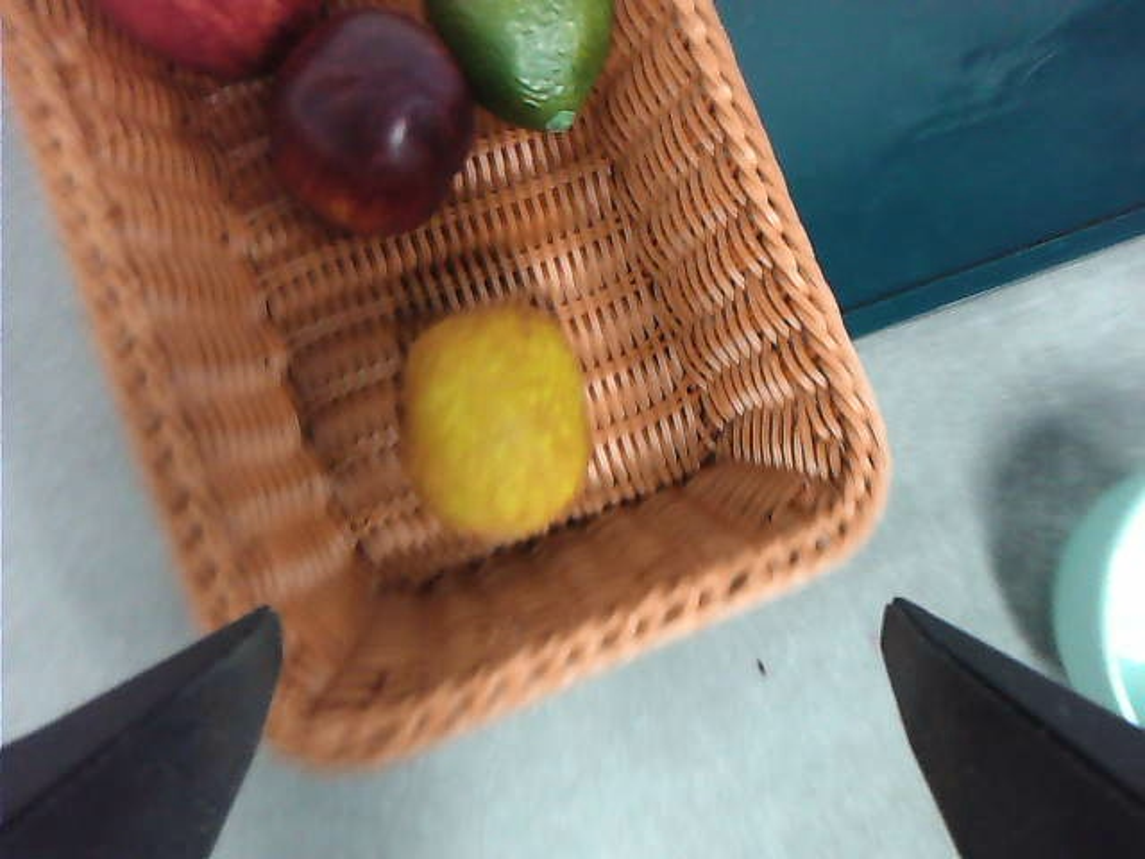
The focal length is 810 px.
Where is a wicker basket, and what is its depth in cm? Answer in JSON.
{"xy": [256, 330], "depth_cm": 26.6}
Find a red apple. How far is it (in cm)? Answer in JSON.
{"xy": [371, 111], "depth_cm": 22.9}
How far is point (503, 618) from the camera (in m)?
0.241
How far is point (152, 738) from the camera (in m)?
0.092
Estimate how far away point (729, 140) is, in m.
0.247
